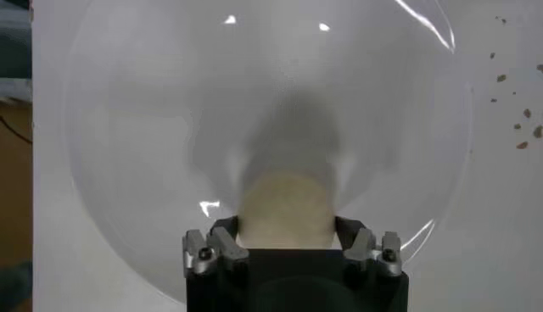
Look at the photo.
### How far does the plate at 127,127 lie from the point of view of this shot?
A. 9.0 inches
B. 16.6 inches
A

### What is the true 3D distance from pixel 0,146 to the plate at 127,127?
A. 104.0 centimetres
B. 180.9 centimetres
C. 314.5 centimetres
A

